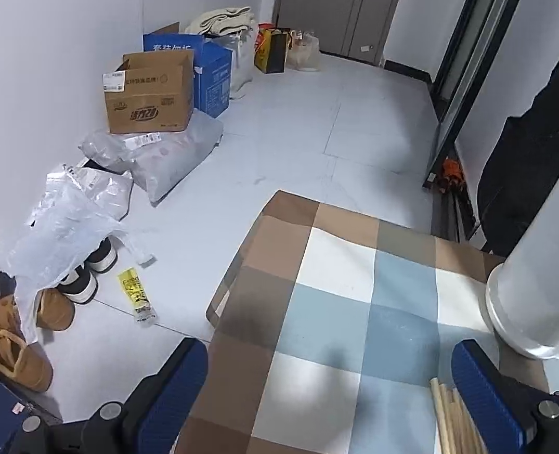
the spot at pixel (x=407, y=138) range from camera (millimeters) ... 1335
the spot at pixel (x=90, y=370) range from camera (millimeters) ... 553
the spot at pixel (x=92, y=79) range from camera (millimeters) ... 794
the spot at pixel (x=234, y=338) range from camera (millimeters) ... 214
the spot at pixel (x=85, y=212) range from camera (millimeters) ... 634
the spot at pixel (x=378, y=279) range from camera (millimeters) ... 263
